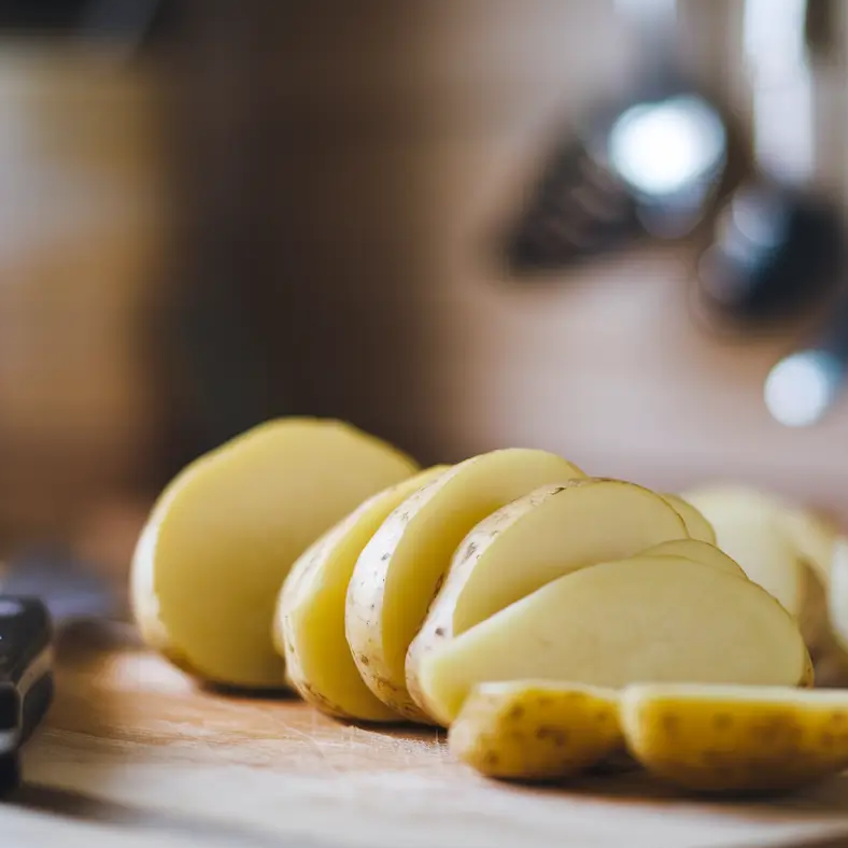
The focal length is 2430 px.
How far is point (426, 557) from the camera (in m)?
0.491
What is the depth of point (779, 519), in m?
0.608
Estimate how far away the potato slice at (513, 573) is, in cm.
47.1
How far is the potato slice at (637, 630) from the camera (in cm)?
45.6
